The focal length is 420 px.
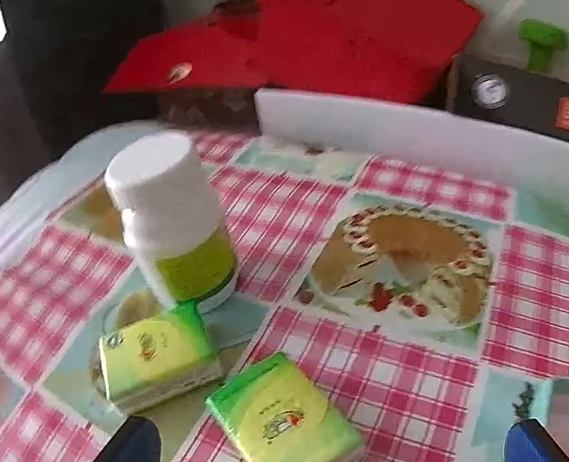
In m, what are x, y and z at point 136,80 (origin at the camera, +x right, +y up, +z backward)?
(-0.223, 0.231, -0.569)

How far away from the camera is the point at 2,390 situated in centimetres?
21.9

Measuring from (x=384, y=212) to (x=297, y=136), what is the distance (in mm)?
190

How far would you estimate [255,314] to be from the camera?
0.807ft

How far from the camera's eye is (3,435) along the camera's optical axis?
194 millimetres

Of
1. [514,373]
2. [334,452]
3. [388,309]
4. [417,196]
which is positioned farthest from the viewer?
[417,196]

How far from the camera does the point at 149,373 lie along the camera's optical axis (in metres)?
0.195

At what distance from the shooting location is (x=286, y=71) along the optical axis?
434mm

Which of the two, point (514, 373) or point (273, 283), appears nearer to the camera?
point (514, 373)

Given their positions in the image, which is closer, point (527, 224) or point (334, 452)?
point (334, 452)

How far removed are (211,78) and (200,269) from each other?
1.160ft

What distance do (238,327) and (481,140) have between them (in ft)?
0.895

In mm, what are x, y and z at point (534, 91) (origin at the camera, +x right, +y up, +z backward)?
(216, 135, -309)

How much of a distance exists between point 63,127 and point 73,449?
23.15 inches

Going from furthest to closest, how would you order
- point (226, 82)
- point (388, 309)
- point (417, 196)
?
point (226, 82)
point (417, 196)
point (388, 309)

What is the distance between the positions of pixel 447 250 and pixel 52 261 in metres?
0.309

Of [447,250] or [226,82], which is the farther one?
[226,82]

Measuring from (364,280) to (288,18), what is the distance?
0.295 meters

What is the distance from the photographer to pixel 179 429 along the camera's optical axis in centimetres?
19.1

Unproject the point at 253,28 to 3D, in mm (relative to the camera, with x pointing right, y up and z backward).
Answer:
(-49, 288, -538)

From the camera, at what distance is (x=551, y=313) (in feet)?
0.690

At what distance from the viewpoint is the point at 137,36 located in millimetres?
666

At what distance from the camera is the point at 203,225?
0.218 metres
